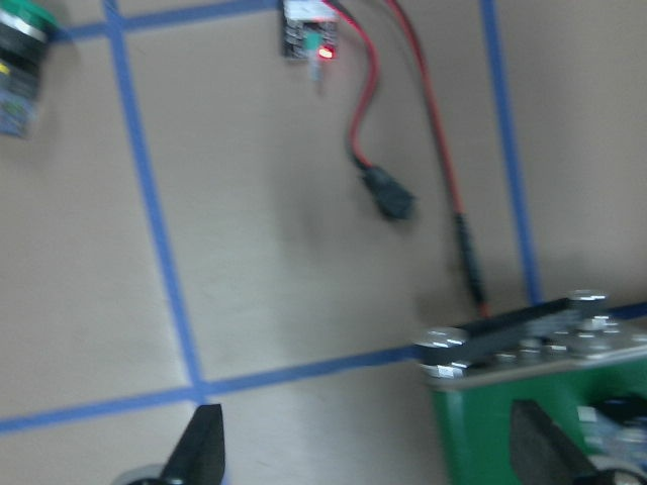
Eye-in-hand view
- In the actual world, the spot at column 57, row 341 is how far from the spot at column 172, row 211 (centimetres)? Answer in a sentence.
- As the crow flies, the spot at column 57, row 341 to the spot at column 172, row 211 is 11.7 cm.
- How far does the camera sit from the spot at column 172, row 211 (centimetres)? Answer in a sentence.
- Along the camera's viewing axis, the spot at column 172, row 211 is 30.9 cm out.
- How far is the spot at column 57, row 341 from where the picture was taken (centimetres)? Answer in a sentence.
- In camera coordinates, the spot at column 57, row 341 has a depth of 31.4 cm.
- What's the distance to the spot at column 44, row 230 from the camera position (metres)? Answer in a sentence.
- Along the camera's viewing axis, the spot at column 44, row 230 is 0.308 m out.
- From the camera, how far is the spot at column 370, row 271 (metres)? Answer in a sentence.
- The range from the camera to the spot at column 370, row 271 is 0.316 m.
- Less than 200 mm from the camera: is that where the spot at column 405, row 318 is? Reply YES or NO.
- NO
